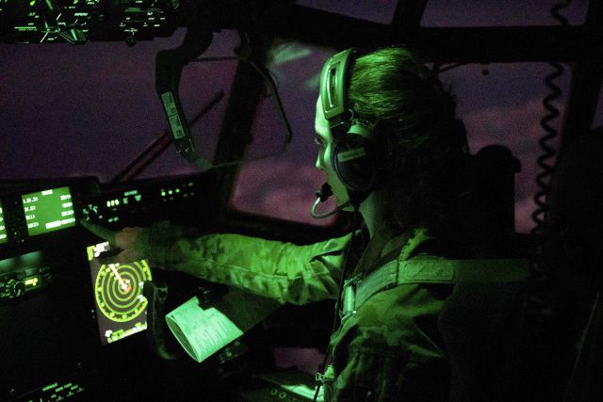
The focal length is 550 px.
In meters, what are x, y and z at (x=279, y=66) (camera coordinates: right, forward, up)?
(-0.08, 2.10, 0.51)

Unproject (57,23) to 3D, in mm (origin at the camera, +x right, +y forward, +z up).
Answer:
(-500, 1124, 364)

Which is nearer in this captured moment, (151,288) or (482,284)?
(482,284)

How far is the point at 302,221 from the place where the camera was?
2.33 metres

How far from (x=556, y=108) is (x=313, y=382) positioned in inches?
48.7

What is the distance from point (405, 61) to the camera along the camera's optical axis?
3.31ft

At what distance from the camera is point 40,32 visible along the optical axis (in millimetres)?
1158

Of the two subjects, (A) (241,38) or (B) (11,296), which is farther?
(A) (241,38)

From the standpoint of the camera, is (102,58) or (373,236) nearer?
(373,236)

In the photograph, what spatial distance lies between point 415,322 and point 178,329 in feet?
2.42

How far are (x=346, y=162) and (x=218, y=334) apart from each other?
67 cm

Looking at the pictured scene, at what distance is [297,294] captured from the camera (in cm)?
133

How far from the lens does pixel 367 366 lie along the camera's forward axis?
854mm

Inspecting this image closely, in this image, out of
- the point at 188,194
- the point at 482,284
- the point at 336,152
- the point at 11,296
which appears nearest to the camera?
the point at 482,284

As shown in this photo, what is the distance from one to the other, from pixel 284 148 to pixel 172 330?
1.99ft

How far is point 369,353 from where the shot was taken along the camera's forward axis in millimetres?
855

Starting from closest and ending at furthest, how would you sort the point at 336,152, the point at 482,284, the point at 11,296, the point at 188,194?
the point at 482,284, the point at 336,152, the point at 11,296, the point at 188,194

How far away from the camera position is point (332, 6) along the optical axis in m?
1.95

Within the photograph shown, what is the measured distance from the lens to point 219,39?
1.96 m

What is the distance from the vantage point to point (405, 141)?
0.97m

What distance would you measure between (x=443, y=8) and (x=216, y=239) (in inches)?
50.5

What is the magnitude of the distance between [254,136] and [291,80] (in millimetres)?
265

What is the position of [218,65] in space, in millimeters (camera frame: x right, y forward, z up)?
(-304, 2004, 495)
